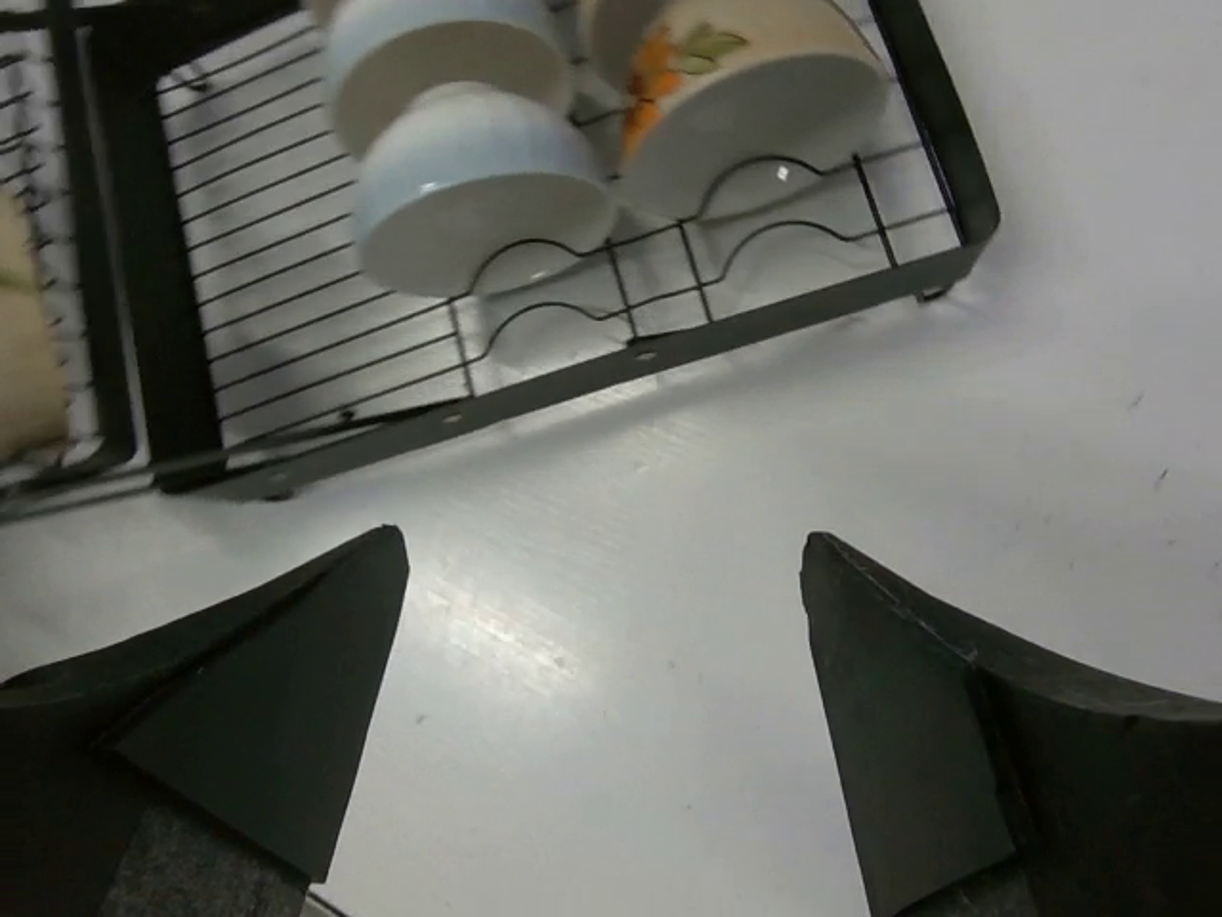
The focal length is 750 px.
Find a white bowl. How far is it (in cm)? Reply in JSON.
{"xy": [482, 172], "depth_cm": 28.6}
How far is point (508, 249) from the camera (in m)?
0.339
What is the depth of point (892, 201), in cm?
35.4
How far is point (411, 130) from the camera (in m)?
0.303
